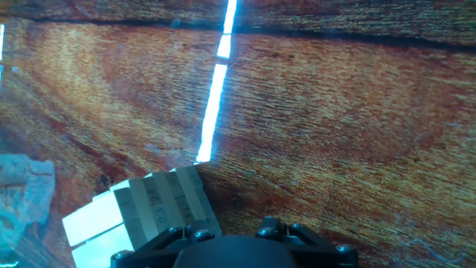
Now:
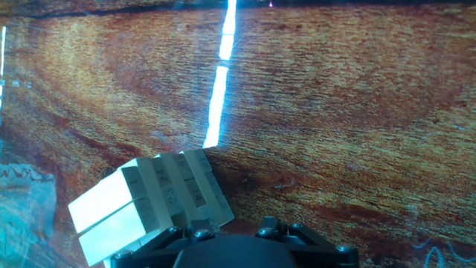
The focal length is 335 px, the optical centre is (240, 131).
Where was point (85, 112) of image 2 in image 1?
[81, 119]
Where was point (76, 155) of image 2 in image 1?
[72, 160]
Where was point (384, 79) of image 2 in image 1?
[369, 115]
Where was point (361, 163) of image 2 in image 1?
[345, 193]
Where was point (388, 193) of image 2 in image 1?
[368, 223]
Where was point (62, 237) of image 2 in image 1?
[56, 237]
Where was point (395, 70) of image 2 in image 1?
[380, 107]
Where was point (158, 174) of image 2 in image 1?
[150, 194]
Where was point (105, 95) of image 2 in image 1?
[102, 104]
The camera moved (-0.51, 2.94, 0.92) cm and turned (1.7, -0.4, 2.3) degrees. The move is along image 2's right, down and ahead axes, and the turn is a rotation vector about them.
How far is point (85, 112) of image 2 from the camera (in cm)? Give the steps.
Same point in image 1: (81, 119)
Lens distortion: small
Without the rotation = (81, 119) rotated by (-1.7, 0.4, -2.3) degrees = (84, 135)
Disparity in y = 135 - 112 = 23 px
Pixels from centre = 135 - 131 = 4 px
Depth = (focal length × move down - pixels from centre × move ahead) / disparity = (335 × 2.94 - 4 × 0.92) / 23 = (984.9 - 3.68) / 23 = 981.22 / 23 = 42.7 cm
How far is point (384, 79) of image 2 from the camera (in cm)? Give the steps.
Same point in image 1: (369, 115)
Lens distortion: small
Without the rotation = (369, 115) rotated by (-1.7, 0.4, -2.3) degrees = (371, 120)
Disparity in y = 120 - 79 = 41 px
Pixels from centre = 120 - 131 = -11 px
Depth = (focal length × move down - pixels from centre × move ahead) / disparity = (335 × 2.94 - (-11) × 0.92) / 41 = (984.9 - (-10.12)) / 41 = 995.02 / 41 = 24.3 cm
